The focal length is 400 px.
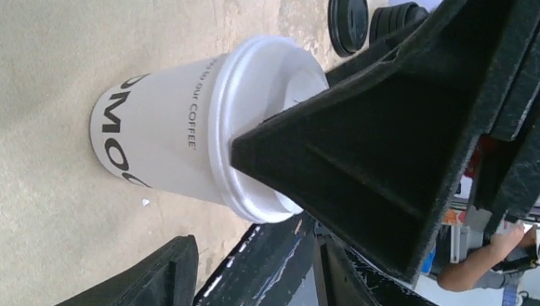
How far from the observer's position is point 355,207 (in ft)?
0.42

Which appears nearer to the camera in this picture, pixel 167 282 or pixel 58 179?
pixel 167 282

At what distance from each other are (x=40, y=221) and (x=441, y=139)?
0.665ft

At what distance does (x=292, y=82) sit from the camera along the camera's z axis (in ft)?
0.59

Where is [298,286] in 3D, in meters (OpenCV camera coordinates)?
(0.033, 0.151, 0.446)

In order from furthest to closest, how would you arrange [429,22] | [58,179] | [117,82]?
[117,82] → [58,179] → [429,22]

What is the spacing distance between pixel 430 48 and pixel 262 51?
8.8 centimetres

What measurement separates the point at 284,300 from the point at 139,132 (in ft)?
0.96

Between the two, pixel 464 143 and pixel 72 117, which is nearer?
pixel 464 143

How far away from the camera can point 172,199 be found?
289 mm

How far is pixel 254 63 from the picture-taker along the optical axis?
6.51 inches

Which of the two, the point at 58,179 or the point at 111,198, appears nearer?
the point at 58,179

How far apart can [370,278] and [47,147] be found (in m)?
0.19

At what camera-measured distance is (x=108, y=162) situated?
0.739ft

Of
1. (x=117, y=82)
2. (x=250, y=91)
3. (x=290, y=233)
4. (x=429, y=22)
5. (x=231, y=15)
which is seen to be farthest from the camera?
(x=290, y=233)

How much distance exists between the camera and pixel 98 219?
240 mm

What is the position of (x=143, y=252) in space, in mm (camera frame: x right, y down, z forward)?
(-86, 68, 271)

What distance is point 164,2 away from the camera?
270 mm

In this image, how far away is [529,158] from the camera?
108mm

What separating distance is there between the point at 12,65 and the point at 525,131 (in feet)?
0.71

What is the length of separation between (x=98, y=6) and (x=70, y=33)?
0.02 metres

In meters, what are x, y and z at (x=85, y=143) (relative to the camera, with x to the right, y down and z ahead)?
(-0.106, -0.005, 0.230)

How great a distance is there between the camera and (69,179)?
22.4 centimetres
